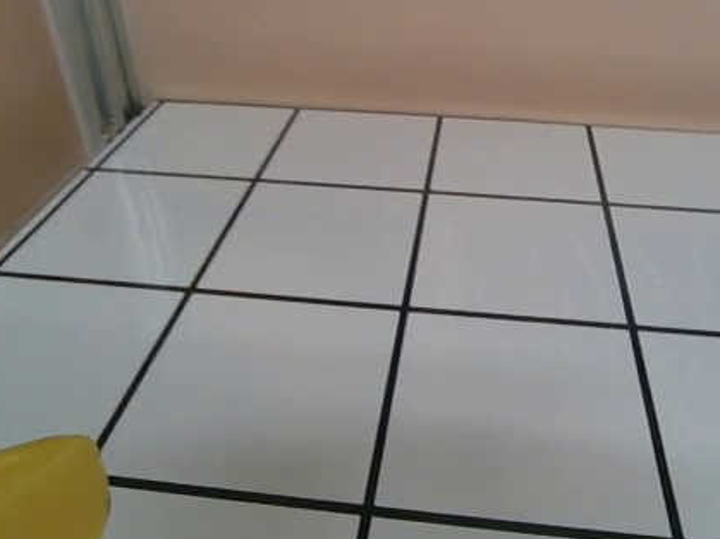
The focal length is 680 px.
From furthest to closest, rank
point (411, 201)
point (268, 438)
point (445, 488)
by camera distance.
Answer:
point (411, 201) > point (268, 438) > point (445, 488)

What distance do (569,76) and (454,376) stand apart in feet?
0.92

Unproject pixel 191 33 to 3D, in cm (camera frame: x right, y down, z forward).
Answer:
(-12.3, -17.4, 49.9)

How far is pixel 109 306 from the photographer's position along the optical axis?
1.038 ft

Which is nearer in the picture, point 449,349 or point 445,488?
point 445,488

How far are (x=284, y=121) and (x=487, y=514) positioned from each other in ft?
1.02

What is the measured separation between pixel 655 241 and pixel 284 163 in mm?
217

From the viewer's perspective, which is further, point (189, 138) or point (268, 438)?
point (189, 138)

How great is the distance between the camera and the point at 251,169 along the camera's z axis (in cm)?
41.1

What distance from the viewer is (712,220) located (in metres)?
0.35

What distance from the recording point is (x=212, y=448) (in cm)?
25.2

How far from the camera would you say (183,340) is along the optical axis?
0.974 ft

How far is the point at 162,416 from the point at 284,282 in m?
0.09

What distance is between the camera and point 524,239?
1.130 feet

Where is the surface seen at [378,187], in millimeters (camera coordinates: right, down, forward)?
(11, -47, 388)

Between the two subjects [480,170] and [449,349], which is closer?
[449,349]

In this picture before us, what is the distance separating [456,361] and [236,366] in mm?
89

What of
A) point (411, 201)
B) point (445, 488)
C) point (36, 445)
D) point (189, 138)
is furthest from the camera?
point (189, 138)

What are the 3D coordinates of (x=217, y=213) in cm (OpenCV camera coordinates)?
(-7.6, -3.1, 37.3)

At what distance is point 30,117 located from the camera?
1.500 feet

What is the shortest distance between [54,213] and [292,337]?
0.563 feet

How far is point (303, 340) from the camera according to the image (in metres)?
0.29

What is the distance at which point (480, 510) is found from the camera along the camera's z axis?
0.741 feet
